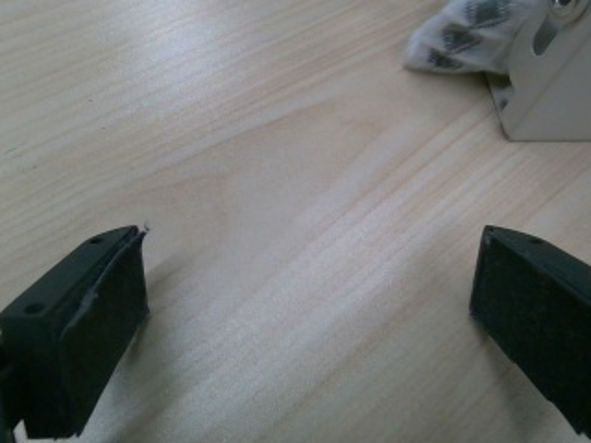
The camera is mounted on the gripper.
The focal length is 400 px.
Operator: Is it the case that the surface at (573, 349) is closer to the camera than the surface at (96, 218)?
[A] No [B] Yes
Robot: [B] Yes
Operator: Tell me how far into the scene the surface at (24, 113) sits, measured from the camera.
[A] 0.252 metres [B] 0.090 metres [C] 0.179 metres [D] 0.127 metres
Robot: [D] 0.127 metres
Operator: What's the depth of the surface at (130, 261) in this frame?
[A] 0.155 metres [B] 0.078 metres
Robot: [B] 0.078 metres
